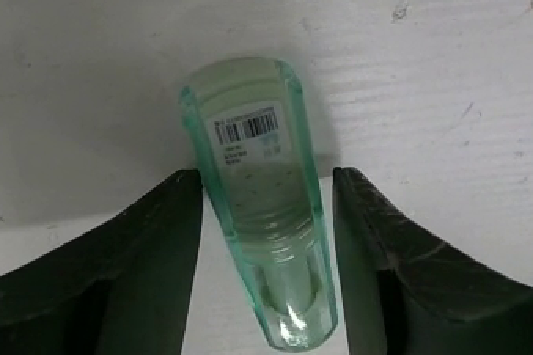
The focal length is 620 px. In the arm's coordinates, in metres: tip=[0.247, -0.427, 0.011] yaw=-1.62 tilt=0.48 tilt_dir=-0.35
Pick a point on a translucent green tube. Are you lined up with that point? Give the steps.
Translucent green tube: pixel (242, 104)
Going straight down, the gripper lands at: (260, 179)
Error right in the image ≈ -0.004 m
Error up in the image ≈ 0.024 m
Image right, in the arm's axes = (cos(yaw), sin(yaw)) = (cos(-1.62), sin(-1.62)) = (-0.049, -0.999)
Image up, in the arm's axes = (-sin(yaw), cos(yaw)) = (0.999, -0.049)
Move = error right * image right + error up * image up = -0.004 * (-0.049, -0.999) + 0.024 * (0.999, -0.049) = (0.024, 0.003) m
Goal = tip + move = (0.247, -0.427) + (0.024, 0.003) = (0.271, -0.424) m
Distance to move = sqrt(0.024^2 + 0.003^2) = 0.024 m
Lined up (within 0.02 m)? 0.024 >= 0.02, so no
